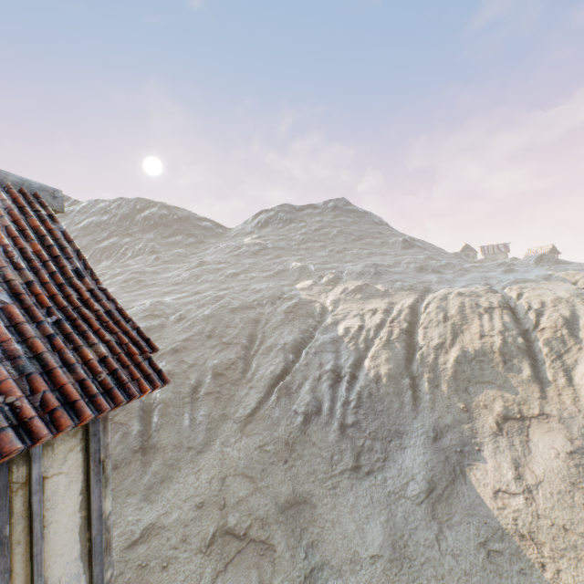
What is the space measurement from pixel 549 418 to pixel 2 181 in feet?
87.8

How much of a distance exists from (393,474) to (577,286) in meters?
31.0

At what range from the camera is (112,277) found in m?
62.7

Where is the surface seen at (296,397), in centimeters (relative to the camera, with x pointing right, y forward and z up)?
(34, 2384, -861)

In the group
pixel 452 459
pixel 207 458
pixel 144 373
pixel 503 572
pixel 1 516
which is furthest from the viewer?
pixel 207 458

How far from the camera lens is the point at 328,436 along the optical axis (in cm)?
2045

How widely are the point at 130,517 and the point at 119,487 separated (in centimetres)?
231

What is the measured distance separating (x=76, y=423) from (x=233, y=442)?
67.6ft

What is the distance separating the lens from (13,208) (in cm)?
405

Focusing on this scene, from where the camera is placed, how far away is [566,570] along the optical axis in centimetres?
1198

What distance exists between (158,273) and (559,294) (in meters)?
67.9

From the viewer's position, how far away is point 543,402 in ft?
64.1

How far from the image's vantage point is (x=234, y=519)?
51.2 feet

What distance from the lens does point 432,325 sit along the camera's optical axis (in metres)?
30.3

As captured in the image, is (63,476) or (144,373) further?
(144,373)

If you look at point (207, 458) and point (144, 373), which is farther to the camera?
point (207, 458)

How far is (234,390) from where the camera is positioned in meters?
26.0

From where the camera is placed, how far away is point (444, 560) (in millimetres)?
13125

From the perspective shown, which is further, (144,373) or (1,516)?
(144,373)

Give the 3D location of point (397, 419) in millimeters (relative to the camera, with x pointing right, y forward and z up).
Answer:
(7608, 21078, -9189)

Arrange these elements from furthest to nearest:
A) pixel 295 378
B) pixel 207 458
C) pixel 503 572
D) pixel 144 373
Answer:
pixel 295 378, pixel 207 458, pixel 503 572, pixel 144 373

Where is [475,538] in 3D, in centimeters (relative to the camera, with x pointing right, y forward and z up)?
(863, 1371, -1159)

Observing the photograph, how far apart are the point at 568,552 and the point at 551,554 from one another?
0.66 meters
